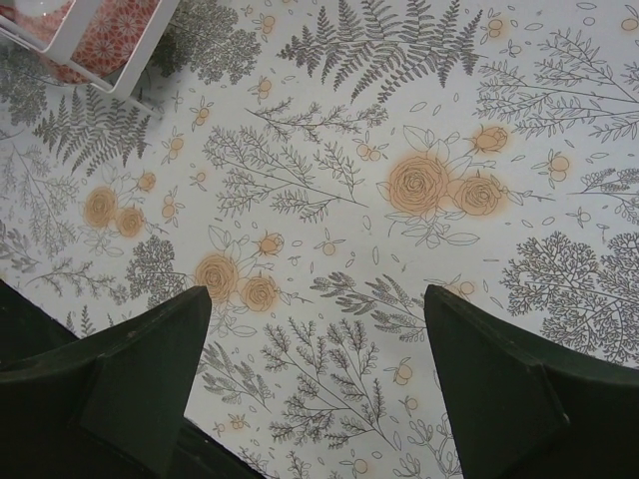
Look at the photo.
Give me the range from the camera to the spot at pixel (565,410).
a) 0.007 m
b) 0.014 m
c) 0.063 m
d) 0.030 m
c
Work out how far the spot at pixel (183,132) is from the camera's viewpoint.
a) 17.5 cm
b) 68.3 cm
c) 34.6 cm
c
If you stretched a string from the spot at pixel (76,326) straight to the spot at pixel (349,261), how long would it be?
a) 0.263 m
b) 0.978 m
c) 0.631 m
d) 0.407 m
a
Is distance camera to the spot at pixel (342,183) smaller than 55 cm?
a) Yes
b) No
a
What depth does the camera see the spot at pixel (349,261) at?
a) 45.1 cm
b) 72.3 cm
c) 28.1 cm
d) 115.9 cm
c
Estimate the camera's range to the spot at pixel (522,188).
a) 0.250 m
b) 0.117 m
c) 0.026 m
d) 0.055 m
a
